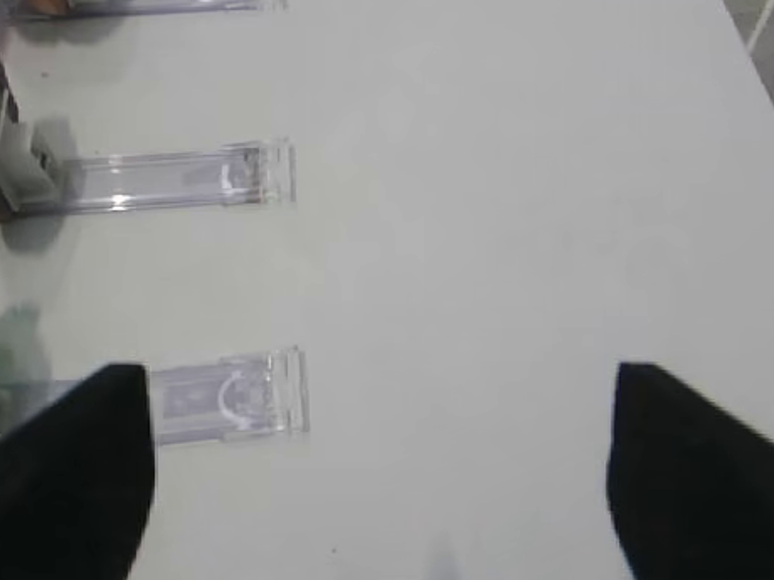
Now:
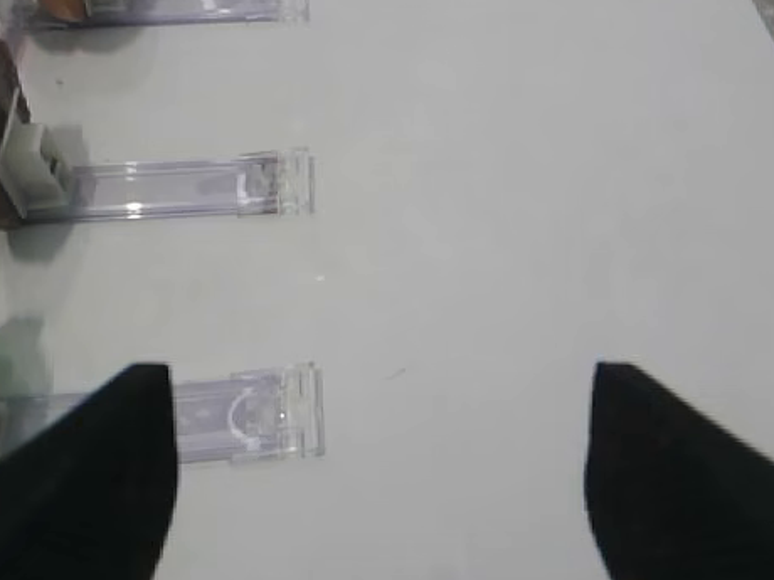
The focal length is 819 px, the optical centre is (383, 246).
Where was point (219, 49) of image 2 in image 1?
[199, 39]
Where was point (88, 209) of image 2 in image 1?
[78, 201]
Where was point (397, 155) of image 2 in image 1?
[374, 143]
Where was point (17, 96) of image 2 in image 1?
[7, 97]
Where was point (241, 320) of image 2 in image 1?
[228, 306]
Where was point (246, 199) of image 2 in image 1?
[230, 189]
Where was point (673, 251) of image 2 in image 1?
[634, 232]
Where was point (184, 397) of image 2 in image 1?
[176, 381]
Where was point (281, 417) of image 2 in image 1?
[269, 398]
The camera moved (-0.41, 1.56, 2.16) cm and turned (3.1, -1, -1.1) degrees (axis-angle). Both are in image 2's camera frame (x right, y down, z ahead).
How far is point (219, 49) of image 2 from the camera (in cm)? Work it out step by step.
In image 1: (199, 39)
Lens distortion: small
Corrected for the turn = (199, 39) rotated by (-3.1, 1, 1.1) degrees = (220, 83)
Parallax in y = 83 - 49 = 34 px
Pixels from centre = 83 - 246 = -163 px
Depth = (focal length * move down - pixels from centre * move ahead) / parallax = (819 * 1.56 - (-163) * 2.16) / 34 = (1277.64 - (-352.08)) / 34 = 1629.72 / 34 = 47.9 cm
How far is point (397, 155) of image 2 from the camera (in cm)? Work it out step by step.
In image 1: (374, 143)
Lens distortion: small
Corrected for the turn = (374, 143) rotated by (-3.1, 1, 1.1) degrees = (390, 188)
Parallax in y = 188 - 155 = 33 px
Pixels from centre = 188 - 246 = -58 px
Depth = (focal length * move down - pixels from centre * move ahead) / parallax = (819 * 1.56 - (-58) * 2.16) / 33 = (1277.64 - (-125.28)) / 33 = 1402.92 / 33 = 42.5 cm
